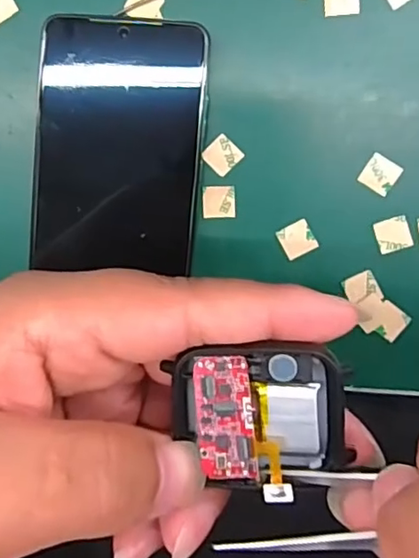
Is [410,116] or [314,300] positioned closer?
[314,300]

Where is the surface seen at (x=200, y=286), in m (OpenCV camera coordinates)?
(-0.003, 0.002, 0.145)

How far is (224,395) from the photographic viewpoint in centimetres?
15.3

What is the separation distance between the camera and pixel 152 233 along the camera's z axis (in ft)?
0.86

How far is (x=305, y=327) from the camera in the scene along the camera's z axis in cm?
14.8

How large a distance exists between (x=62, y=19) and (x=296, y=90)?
0.11m

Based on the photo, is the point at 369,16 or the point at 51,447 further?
the point at 369,16

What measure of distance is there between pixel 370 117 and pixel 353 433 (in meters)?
0.15

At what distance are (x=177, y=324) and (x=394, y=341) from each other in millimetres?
172

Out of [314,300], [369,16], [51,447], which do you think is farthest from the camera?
[369,16]

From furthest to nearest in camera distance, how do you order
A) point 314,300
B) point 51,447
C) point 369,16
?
point 369,16
point 314,300
point 51,447

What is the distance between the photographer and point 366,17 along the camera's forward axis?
0.24 metres

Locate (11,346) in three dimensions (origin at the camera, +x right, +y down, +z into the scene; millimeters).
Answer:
(-48, 16, 135)

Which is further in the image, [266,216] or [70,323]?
[266,216]

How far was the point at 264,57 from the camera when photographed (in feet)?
0.81

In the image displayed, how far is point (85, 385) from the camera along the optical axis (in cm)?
15.1

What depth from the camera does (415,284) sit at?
277 mm

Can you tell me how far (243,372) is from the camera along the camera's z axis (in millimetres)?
154

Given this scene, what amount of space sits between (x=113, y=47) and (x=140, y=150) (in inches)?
1.92

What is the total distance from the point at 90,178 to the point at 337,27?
135mm

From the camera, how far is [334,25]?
24.5cm

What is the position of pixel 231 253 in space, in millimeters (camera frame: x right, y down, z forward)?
(10, -13, 272)
